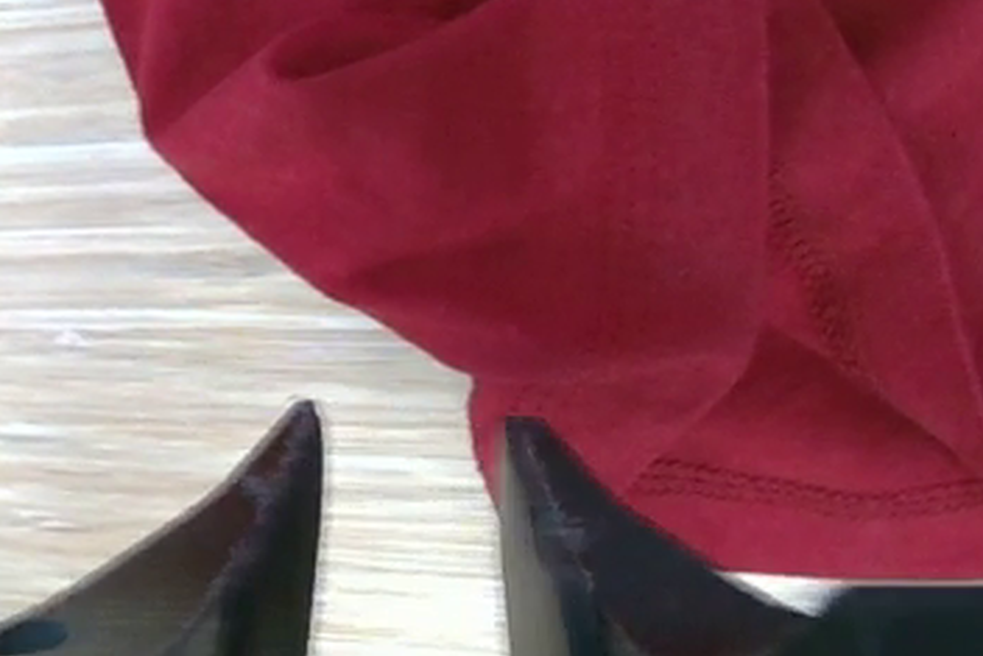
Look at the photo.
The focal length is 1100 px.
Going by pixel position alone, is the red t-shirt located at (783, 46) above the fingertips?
yes
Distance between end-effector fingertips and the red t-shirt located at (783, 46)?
8.4cm
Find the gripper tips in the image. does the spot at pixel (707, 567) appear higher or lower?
lower
